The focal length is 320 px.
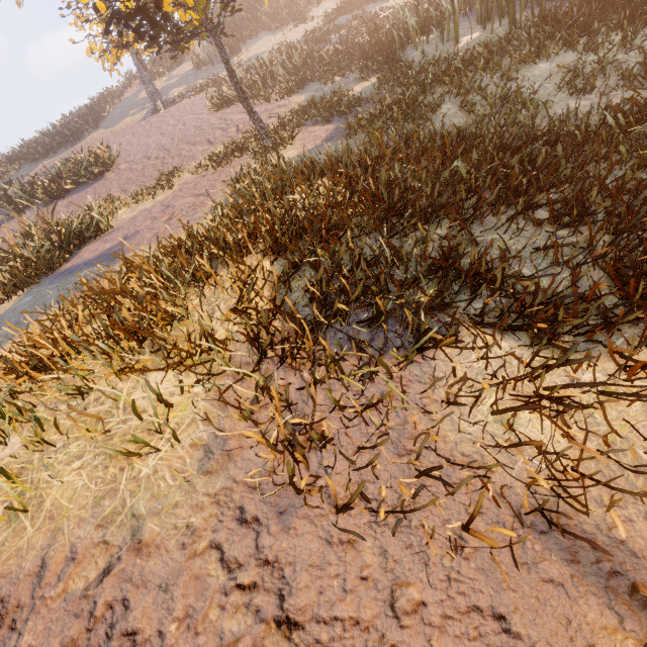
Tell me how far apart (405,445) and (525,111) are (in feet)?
20.5

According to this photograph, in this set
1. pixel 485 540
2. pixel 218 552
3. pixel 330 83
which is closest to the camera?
pixel 485 540

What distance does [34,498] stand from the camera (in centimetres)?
238

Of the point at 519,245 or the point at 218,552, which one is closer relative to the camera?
the point at 218,552

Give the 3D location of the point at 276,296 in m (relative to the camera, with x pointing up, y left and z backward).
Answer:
(0.26, 0.45, -3.10)

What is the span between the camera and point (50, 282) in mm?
6809

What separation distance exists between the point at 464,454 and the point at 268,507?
1362 mm

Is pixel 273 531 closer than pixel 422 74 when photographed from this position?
Yes

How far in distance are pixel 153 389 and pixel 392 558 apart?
192 centimetres

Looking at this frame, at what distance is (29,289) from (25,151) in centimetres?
2684

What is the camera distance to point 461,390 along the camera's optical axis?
96.2 inches

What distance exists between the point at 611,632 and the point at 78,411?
342cm

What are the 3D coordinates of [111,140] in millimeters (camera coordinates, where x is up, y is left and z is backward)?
(11379, 13135, -20062)

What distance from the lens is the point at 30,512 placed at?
2318 mm

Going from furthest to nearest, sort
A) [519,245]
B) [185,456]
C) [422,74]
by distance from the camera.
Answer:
1. [422,74]
2. [519,245]
3. [185,456]

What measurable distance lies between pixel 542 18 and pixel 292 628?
11.4m

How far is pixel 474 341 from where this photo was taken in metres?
2.54

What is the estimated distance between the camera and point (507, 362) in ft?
8.36

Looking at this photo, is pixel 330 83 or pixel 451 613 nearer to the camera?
pixel 451 613

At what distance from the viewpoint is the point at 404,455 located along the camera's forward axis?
2.24 meters

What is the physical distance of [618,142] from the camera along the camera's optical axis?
13.5 ft

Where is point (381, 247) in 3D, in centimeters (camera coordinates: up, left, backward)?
(85, -64, -359)

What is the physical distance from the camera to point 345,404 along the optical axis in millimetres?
2479
